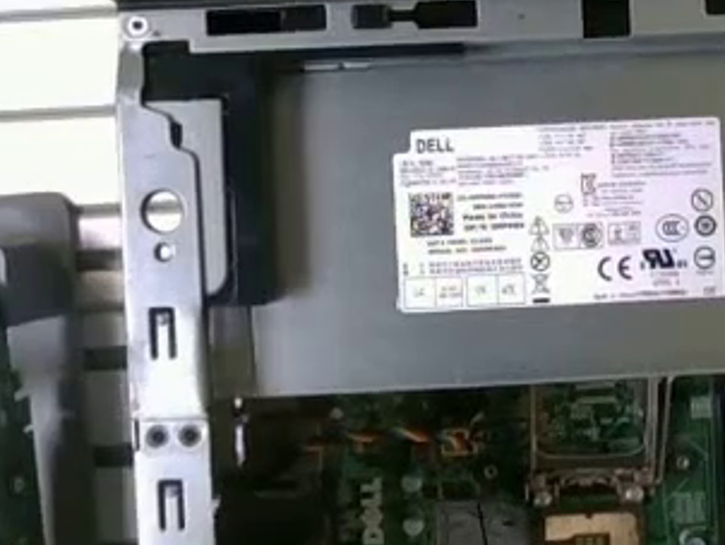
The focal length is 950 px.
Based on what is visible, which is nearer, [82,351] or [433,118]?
[433,118]

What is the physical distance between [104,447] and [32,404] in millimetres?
33

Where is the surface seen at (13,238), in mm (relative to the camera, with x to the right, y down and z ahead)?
(-136, -13, 377)

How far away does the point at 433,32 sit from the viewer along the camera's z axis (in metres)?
0.21

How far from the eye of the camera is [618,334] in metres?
0.22

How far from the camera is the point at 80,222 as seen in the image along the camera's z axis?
380mm

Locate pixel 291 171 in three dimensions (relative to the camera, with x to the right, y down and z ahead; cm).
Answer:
(-1.6, -2.3, 22.0)

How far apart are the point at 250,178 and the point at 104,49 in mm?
195

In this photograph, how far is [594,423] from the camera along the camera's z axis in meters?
0.36

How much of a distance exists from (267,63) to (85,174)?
0.612 feet

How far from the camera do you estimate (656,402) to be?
0.35 m

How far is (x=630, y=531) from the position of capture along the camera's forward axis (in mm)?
363

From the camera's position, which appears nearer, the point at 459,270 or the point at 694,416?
the point at 459,270

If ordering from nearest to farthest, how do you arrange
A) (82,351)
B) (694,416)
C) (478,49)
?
(478,49) → (694,416) → (82,351)

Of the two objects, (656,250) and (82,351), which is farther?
(82,351)

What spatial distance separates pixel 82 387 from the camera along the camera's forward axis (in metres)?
0.38

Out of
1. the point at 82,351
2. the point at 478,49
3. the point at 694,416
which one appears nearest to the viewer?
the point at 478,49

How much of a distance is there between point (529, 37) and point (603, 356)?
0.07 m

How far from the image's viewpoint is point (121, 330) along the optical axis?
0.38 meters

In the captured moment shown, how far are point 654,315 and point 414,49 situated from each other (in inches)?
3.27

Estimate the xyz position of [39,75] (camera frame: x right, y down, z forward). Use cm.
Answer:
(-12.7, -7.8, 37.7)

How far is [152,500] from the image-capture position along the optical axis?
0.690ft

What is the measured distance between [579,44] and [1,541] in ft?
0.86
